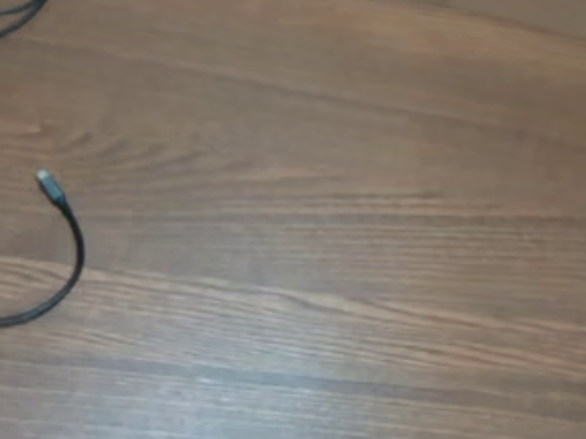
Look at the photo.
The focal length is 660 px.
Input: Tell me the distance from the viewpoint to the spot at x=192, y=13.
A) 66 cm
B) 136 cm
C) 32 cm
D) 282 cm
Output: A) 66 cm
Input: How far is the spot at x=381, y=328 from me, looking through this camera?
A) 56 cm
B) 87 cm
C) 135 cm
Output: A) 56 cm
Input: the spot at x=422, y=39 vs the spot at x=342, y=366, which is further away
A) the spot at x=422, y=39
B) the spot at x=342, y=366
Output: A) the spot at x=422, y=39
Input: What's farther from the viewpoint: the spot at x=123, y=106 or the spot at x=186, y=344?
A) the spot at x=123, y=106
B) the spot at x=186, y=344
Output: A) the spot at x=123, y=106
